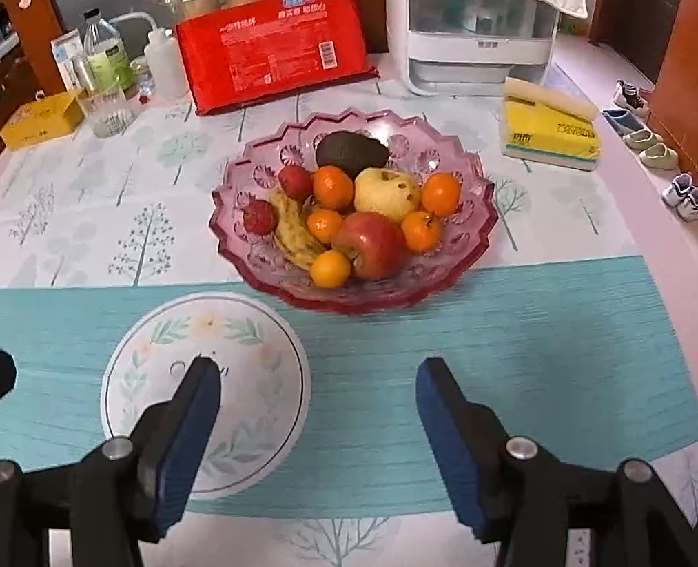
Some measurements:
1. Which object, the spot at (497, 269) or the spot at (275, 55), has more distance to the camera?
The spot at (275, 55) sits farther back.
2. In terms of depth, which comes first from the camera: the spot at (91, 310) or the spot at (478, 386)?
The spot at (478, 386), by the look of it.
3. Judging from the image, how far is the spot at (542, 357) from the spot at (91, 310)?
The distance is about 467 millimetres.
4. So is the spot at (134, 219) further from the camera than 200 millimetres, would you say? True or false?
True
